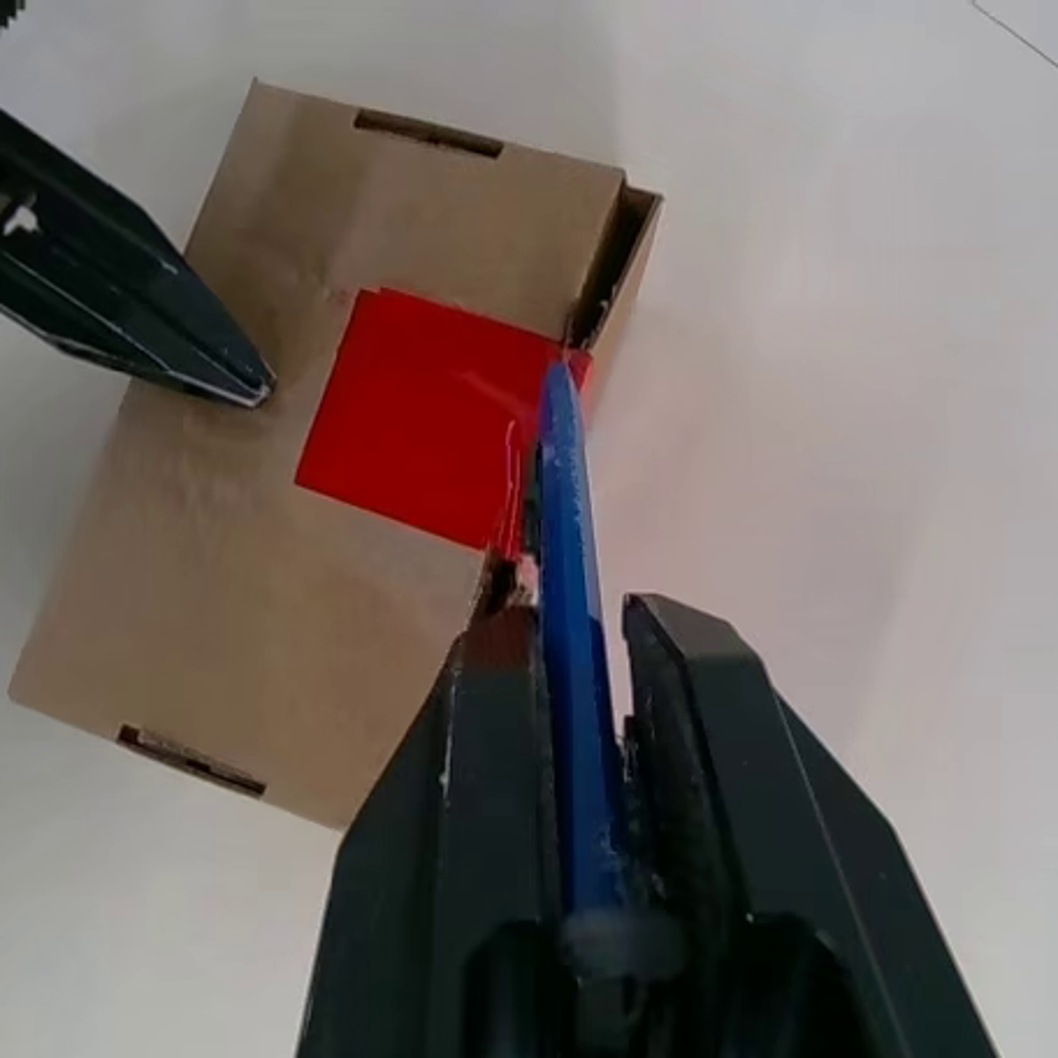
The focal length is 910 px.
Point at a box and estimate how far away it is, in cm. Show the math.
Pixel: (263, 590)
Endpoints: (207, 775), (469, 135)
Apparent span = √((469 − 207)² + (775 − 135)²) = 692 px
True span ≈ 14.5 cm
Distance = focal length × true span ÷ apparent span = 910 × 14.5 ÷ 692 = 19.1 cm
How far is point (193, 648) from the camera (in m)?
0.18
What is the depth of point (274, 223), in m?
0.20
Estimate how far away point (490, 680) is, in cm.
7.4
